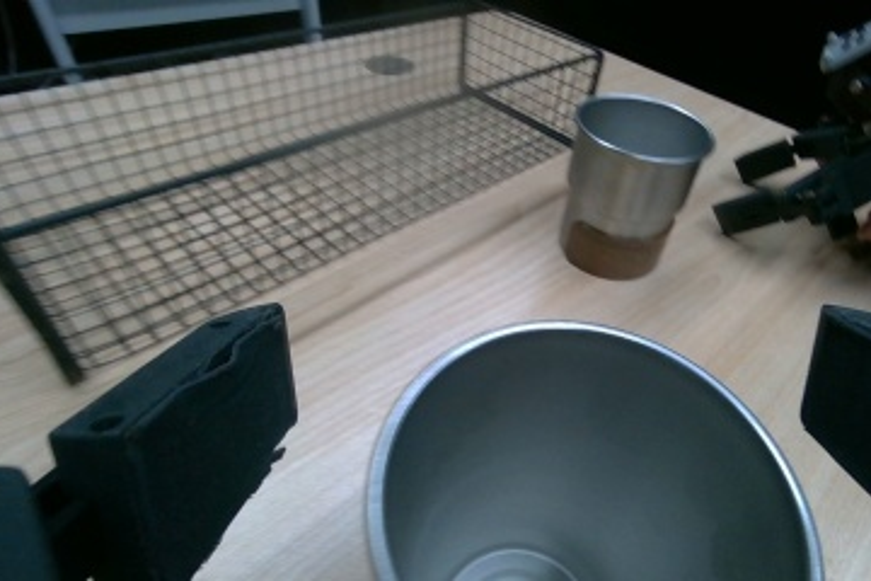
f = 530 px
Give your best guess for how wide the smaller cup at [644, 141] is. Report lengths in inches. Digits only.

2.6

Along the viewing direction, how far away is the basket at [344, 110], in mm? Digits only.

441

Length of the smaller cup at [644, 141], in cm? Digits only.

11.0

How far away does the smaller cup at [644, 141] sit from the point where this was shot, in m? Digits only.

0.331

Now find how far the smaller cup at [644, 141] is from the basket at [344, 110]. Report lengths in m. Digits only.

0.253

